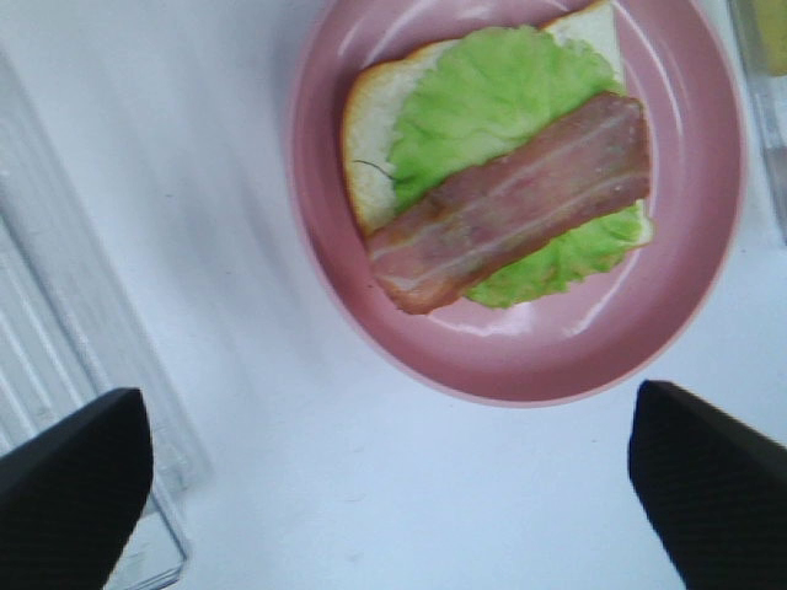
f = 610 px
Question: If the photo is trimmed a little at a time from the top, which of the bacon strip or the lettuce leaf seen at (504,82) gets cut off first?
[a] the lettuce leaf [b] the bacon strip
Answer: a

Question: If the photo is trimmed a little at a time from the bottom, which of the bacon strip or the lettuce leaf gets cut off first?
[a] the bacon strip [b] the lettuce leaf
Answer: a

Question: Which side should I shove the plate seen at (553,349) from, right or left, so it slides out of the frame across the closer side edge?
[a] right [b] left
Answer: b

